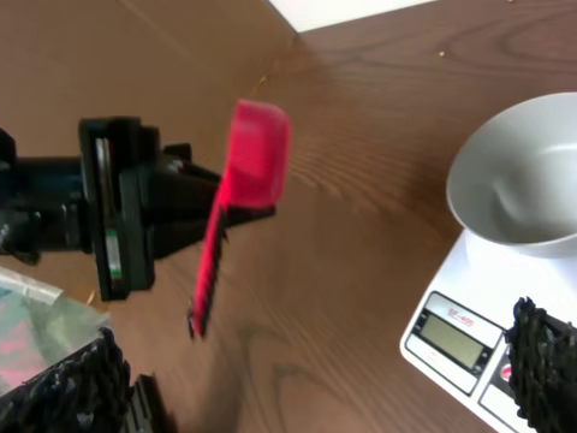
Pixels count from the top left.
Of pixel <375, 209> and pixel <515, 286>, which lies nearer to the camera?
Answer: pixel <515, 286>
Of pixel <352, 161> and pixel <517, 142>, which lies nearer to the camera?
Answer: pixel <517, 142>
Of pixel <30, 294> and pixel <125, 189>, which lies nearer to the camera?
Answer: pixel <125, 189>
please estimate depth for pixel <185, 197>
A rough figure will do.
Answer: approximately 22 cm
